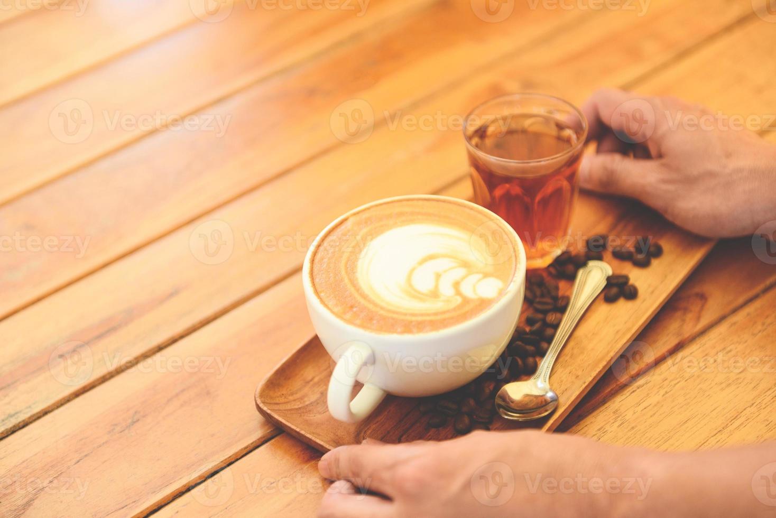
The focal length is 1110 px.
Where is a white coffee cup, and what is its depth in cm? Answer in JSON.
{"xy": [410, 350], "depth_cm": 49.3}
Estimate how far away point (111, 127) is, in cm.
74.6
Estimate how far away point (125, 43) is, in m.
0.828
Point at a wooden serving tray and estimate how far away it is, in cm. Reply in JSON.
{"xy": [569, 371], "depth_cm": 54.0}
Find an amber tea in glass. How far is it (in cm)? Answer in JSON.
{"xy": [527, 167], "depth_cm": 58.2}
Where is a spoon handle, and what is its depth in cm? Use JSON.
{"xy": [575, 310], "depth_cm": 56.6}
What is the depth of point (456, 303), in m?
0.514
